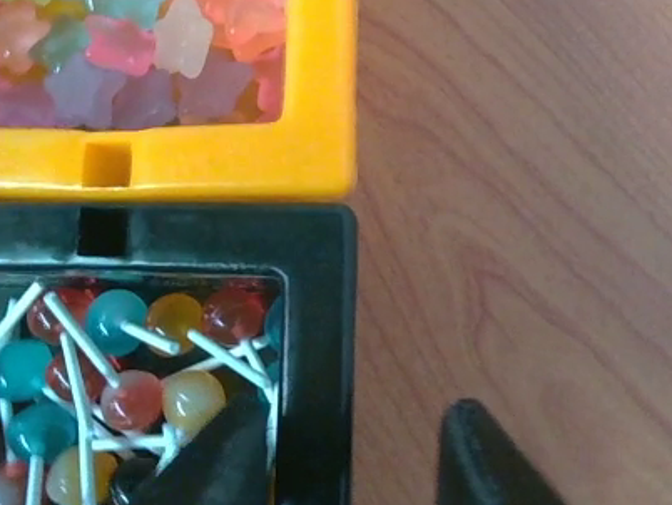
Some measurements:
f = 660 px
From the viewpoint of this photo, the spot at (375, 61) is 17 cm away.
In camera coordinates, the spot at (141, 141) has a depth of 9 cm.
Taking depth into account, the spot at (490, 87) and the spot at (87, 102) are 10 cm apart.
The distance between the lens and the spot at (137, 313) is 15 cm.
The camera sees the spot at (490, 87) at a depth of 17 cm.
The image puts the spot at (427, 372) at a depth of 16 cm.
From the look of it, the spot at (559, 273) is 16 cm from the camera.
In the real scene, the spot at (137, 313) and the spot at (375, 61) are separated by 9 cm, point to point.
